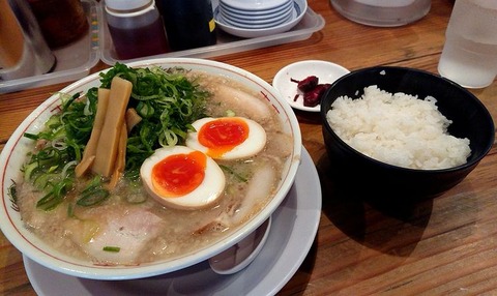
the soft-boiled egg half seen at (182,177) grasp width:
4 centimetres.
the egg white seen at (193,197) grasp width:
4 centimetres.
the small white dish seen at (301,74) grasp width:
7 centimetres.
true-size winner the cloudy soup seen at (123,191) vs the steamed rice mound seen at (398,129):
The cloudy soup.
